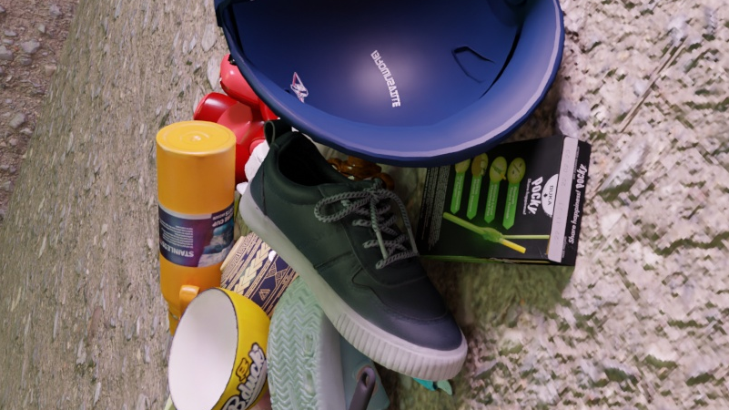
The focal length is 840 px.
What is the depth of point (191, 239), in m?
0.809
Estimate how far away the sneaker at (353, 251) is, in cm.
61.8
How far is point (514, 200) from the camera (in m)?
0.578
